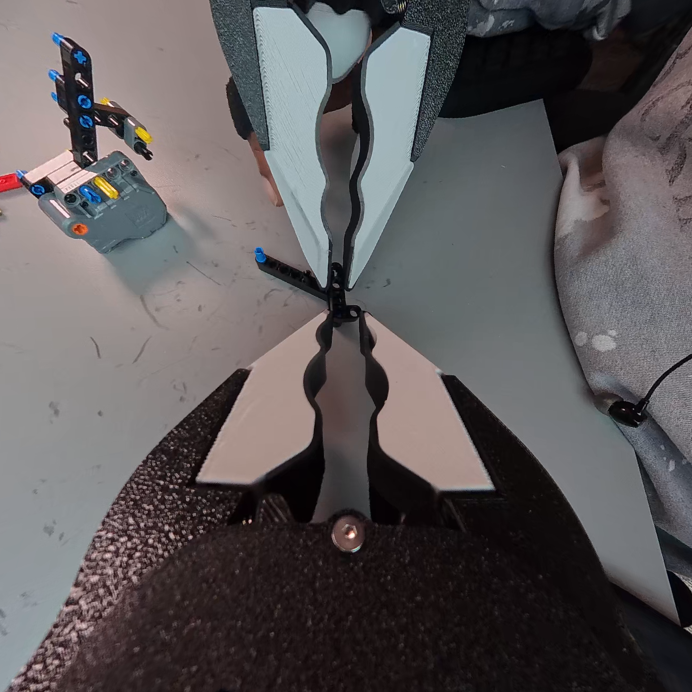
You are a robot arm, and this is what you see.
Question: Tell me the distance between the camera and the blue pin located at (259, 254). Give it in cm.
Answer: 17 centimeters

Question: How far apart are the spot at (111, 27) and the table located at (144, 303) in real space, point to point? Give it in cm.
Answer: 26 centimeters

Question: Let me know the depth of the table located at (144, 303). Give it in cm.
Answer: 17 centimeters

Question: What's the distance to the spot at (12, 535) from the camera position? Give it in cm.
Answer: 13 centimeters

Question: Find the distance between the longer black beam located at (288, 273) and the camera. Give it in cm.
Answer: 18 centimeters

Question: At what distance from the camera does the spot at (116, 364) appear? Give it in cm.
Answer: 16 centimeters

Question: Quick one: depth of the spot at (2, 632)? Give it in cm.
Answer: 12 centimeters

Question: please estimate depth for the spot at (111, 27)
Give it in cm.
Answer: 24 centimeters

